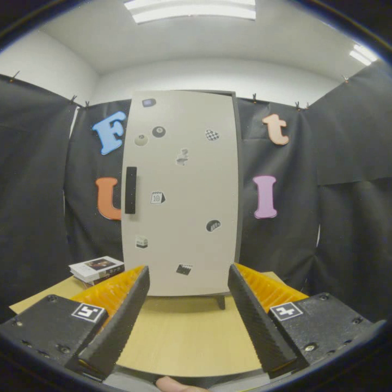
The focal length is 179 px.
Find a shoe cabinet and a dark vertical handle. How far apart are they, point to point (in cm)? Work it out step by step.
Shoe cabinet: pixel (181, 196), depth ~ 50.2 cm
Dark vertical handle: pixel (130, 190), depth ~ 48.6 cm
Offset across the image ~ 14.5 cm
Depth offset = 50.2 - 48.6 = 1.6 cm
Distance = sqrt(offset across the image**2 + depth offset**2) = sqrt(14.5**2 + 1.6**2) = 14.6 cm
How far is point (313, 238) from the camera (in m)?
0.931
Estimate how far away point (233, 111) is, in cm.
50.4
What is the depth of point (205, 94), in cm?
50.5
